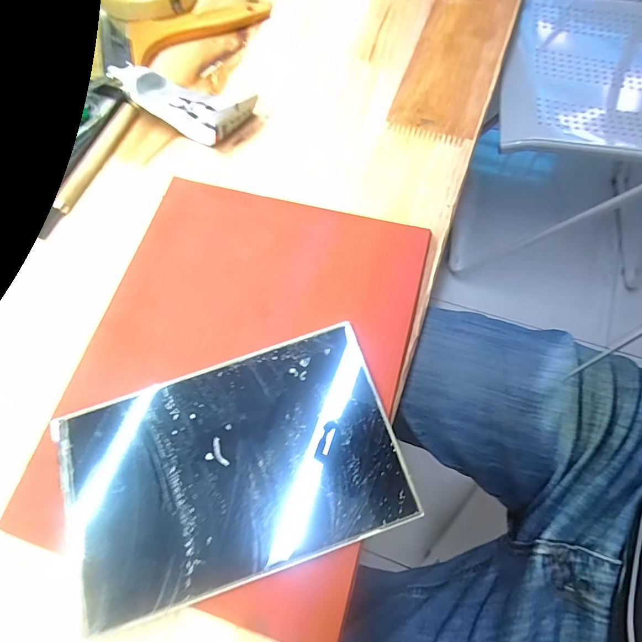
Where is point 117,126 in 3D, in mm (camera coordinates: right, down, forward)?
(-161, -154, 321)

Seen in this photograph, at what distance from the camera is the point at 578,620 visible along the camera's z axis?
322 mm

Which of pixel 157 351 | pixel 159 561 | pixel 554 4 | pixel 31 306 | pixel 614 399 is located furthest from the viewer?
pixel 554 4

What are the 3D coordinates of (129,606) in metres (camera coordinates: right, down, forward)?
(-0.095, 0.142, 0.200)

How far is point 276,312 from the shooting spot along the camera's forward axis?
0.850ft

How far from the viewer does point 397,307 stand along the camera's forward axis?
0.263 meters

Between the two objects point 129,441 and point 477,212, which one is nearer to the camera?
point 129,441

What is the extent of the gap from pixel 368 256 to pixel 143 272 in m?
0.152

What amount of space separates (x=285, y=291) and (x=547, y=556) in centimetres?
30.0

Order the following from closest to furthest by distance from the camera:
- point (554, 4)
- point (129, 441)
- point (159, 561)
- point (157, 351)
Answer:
point (159, 561)
point (129, 441)
point (157, 351)
point (554, 4)

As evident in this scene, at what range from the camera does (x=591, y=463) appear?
35.1 centimetres

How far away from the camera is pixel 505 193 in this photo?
112.5cm

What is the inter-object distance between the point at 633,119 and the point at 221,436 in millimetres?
802

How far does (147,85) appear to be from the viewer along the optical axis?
31.9 cm

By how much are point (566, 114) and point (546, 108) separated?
0.112ft

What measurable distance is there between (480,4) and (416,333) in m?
0.312

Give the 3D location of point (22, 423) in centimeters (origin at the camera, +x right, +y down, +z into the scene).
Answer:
(-18.5, 6.4, 25.1)

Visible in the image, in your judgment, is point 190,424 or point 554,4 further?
point 554,4

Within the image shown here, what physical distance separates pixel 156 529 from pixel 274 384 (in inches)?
3.80

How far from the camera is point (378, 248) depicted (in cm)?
27.4

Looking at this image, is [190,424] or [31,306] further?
[31,306]

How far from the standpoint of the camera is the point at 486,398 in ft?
1.181

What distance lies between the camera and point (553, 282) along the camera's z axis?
1099 millimetres
